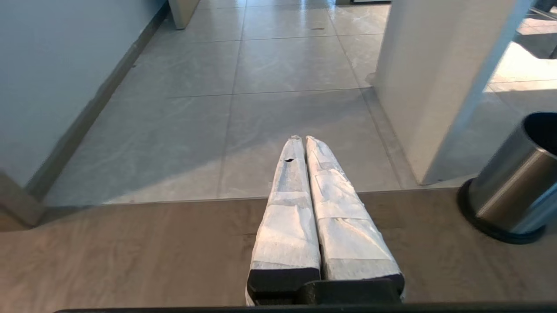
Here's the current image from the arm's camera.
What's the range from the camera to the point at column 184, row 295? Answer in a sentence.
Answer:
The depth of the point at column 184, row 295 is 73.7 centimetres.
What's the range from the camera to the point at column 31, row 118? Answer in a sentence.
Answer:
The depth of the point at column 31, row 118 is 95.9 centimetres.
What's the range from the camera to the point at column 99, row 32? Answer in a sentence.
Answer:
The depth of the point at column 99, row 32 is 134.7 centimetres.
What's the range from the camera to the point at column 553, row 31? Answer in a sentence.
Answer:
The depth of the point at column 553, row 31 is 174.3 centimetres.
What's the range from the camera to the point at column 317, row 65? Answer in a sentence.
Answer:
The depth of the point at column 317, row 65 is 154.9 centimetres.
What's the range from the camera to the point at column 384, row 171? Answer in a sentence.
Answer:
The depth of the point at column 384, row 171 is 100.3 centimetres.
